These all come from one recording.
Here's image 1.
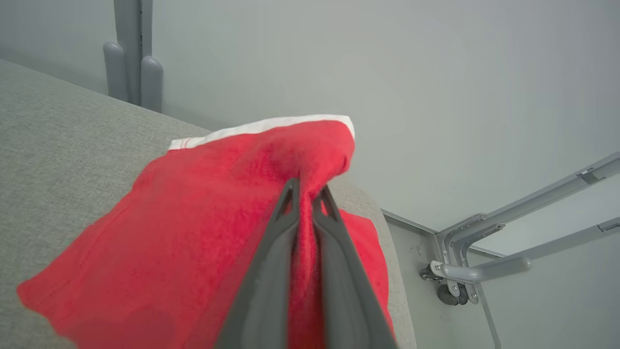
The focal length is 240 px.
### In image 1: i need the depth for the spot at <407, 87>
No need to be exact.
48 cm

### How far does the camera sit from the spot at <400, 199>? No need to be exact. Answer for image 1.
79 cm

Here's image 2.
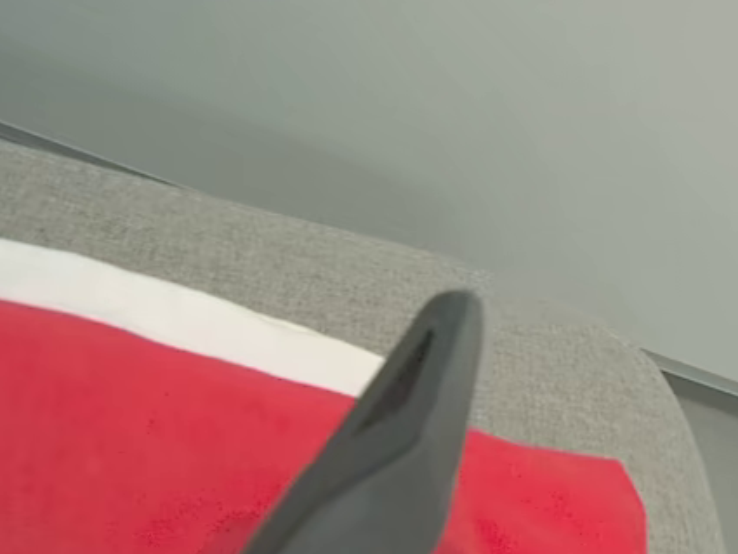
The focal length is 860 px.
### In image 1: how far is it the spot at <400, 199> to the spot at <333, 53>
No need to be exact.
54 cm

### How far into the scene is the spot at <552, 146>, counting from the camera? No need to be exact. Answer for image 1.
58 cm

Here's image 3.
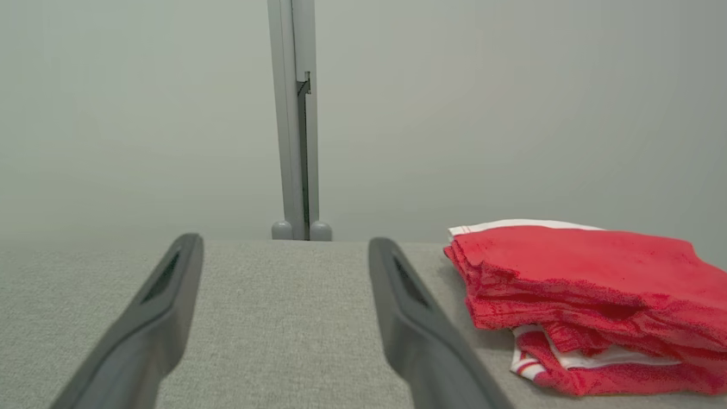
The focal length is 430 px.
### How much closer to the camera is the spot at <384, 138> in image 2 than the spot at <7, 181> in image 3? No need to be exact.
13 cm

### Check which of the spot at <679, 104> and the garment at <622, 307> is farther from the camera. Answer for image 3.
The spot at <679, 104>

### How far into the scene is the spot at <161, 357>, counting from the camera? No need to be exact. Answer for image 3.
7 cm

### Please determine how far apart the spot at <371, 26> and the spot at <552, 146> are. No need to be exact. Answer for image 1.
58 cm

